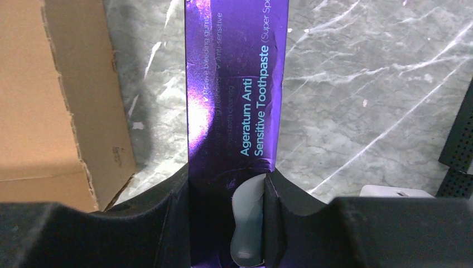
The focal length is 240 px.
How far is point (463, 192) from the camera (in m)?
0.204
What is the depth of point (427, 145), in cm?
21.0
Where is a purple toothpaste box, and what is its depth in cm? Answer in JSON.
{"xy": [235, 29], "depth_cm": 9.5}
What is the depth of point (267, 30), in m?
0.096
